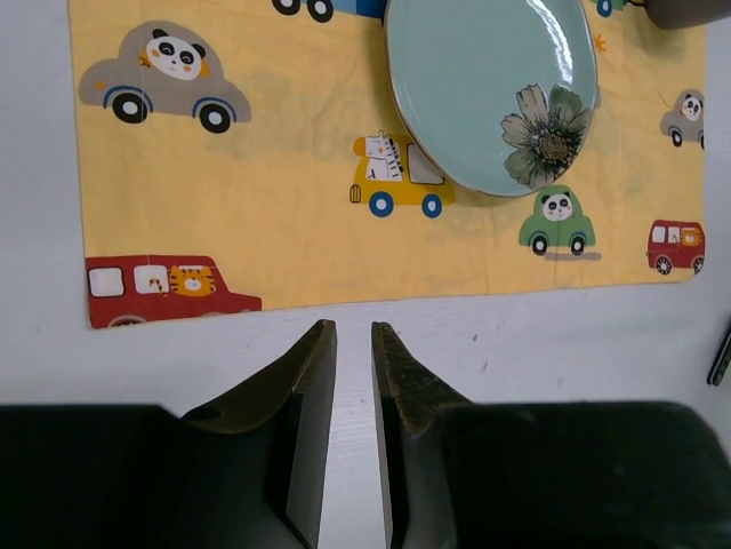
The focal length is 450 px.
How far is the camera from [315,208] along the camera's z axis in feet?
0.982

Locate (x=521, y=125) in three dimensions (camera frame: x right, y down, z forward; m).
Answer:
(0.123, -0.125, 0.358)

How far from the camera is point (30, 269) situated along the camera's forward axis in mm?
238

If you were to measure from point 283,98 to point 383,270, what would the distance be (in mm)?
132

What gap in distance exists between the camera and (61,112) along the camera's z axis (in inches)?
9.39

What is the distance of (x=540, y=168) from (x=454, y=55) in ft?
0.366

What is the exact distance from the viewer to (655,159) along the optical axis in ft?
1.427

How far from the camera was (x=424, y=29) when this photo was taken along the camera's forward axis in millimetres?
317

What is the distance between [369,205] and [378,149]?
0.040m

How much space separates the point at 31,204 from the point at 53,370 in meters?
0.091

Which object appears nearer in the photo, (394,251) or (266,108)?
(266,108)

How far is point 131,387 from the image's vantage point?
0.262m

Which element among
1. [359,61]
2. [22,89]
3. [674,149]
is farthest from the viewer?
[674,149]

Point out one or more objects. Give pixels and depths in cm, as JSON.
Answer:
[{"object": "yellow car-print placemat", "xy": [286, 206], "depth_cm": 29.1}, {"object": "pale green flowered plate", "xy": [480, 79], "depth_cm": 34.0}]

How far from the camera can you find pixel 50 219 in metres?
0.240

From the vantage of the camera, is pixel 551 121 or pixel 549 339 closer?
pixel 551 121

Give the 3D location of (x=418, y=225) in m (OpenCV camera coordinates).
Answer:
(0.037, -0.041, 0.332)

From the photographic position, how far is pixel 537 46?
36.0 centimetres
